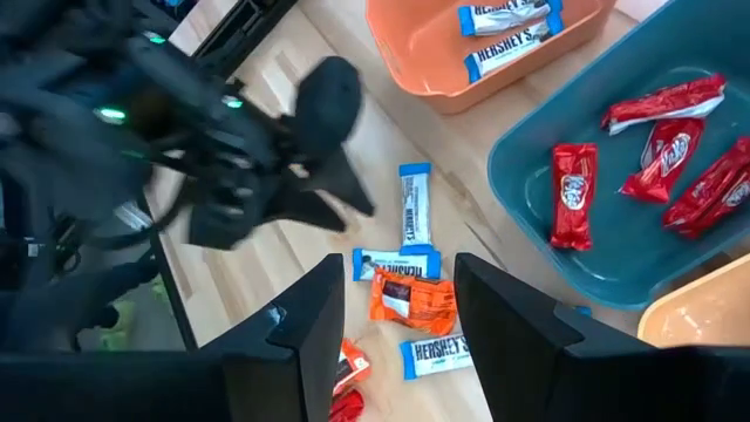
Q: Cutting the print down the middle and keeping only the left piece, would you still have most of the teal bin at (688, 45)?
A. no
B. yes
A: A
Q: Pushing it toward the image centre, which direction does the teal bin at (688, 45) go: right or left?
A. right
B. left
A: B
